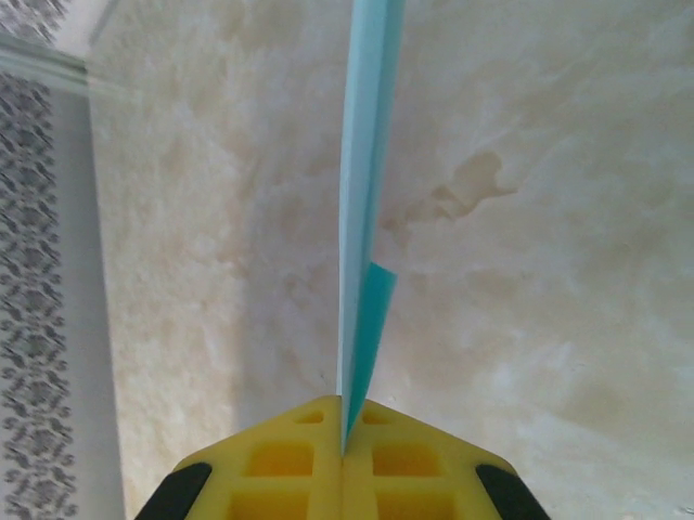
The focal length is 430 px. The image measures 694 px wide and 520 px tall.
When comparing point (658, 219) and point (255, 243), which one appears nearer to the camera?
point (658, 219)

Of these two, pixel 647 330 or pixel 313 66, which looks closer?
pixel 647 330

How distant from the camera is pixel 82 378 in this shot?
57.0 cm

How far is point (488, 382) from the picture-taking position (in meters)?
0.210

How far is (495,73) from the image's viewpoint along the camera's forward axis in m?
0.209

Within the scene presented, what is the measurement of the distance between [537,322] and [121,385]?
1.642 ft

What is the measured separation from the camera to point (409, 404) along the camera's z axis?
0.790 feet

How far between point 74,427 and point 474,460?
63.2cm

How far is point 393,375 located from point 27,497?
1.686 ft

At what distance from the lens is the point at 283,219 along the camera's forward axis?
0.317 m

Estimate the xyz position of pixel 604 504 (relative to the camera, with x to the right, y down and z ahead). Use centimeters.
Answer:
(11.0, 10.0, 17.5)

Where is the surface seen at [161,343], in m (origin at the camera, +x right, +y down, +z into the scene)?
(-0.190, 0.085, 0.451)

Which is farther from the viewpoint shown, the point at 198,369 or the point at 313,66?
the point at 198,369

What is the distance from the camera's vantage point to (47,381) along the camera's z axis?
0.543 metres

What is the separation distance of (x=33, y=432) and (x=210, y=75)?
0.477m

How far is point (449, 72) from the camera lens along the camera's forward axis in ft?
0.741

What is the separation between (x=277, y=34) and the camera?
1.066 feet
